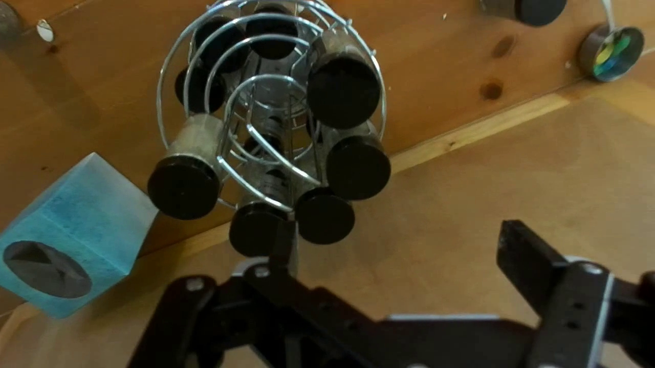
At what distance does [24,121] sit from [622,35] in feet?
2.256

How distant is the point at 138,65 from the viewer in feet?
1.334

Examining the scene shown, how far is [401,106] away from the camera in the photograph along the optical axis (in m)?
0.466

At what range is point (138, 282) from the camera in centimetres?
48.9

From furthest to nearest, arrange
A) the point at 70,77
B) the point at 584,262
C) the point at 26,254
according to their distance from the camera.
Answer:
the point at 70,77
the point at 26,254
the point at 584,262

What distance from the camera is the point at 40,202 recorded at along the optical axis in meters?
0.385

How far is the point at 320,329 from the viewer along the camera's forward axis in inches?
3.31

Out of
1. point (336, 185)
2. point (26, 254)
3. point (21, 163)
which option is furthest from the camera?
point (21, 163)

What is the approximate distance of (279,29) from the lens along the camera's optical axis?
29.2cm

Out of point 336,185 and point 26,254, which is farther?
point 26,254

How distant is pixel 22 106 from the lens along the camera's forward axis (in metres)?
0.416

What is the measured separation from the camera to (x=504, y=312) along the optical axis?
28.5cm

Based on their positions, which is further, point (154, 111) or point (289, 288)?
point (154, 111)

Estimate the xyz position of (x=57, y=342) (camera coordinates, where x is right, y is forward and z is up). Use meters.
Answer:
(-0.335, 0.461, -0.191)

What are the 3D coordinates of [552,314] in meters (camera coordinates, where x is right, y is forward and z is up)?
(0.052, 0.089, -0.030)

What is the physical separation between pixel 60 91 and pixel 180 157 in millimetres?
275

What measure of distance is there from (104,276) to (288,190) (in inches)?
9.64

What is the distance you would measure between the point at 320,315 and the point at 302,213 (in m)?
0.175

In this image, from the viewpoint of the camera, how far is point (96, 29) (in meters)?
0.386

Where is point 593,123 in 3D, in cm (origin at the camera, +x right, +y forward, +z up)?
(28.7, 40.9, 6.9)

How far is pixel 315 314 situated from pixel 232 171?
0.605 feet

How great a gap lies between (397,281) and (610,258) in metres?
0.165

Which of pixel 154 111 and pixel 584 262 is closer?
pixel 584 262
